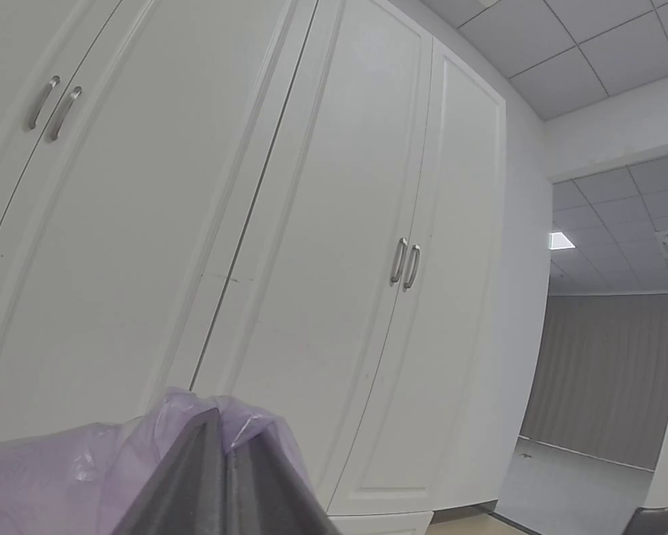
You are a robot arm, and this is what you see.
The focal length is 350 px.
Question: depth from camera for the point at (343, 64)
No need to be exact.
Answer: 777 mm

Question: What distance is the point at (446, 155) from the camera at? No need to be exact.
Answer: 968 mm

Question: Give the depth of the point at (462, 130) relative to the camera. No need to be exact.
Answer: 1028 mm

